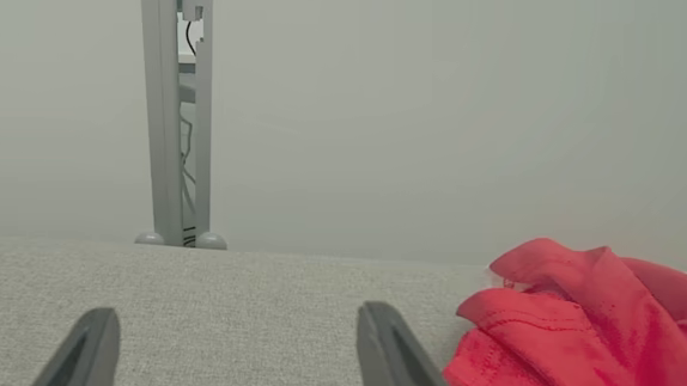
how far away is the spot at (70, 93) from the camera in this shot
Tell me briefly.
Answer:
It's roughly 61.2 cm from the lens.
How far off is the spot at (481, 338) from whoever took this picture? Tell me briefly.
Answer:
27.9 cm or so.
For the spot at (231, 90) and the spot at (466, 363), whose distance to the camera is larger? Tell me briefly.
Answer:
The spot at (231, 90), it's more distant.
